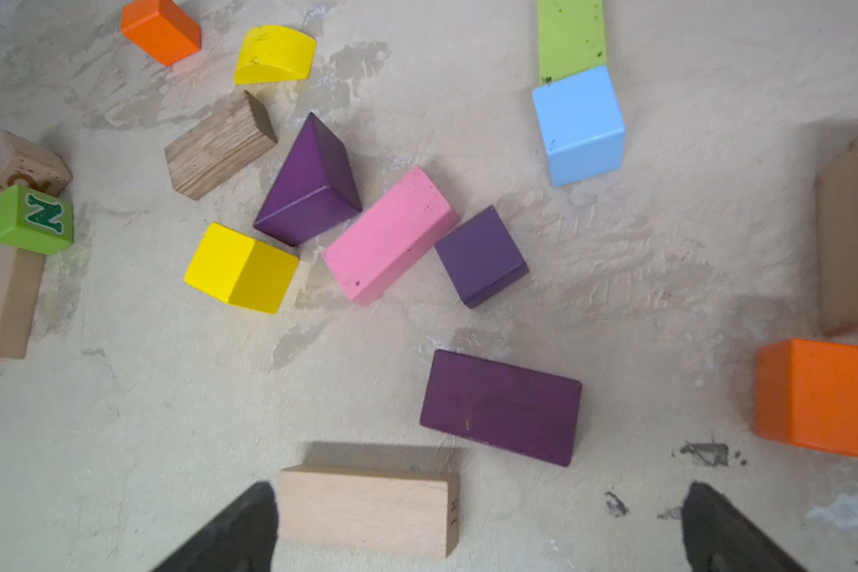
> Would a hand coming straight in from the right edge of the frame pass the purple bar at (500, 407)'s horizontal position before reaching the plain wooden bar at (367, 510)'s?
Yes.
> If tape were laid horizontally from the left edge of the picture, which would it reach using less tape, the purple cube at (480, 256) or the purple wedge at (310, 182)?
The purple wedge.
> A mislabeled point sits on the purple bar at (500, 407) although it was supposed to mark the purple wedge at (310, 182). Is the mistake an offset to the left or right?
Right.
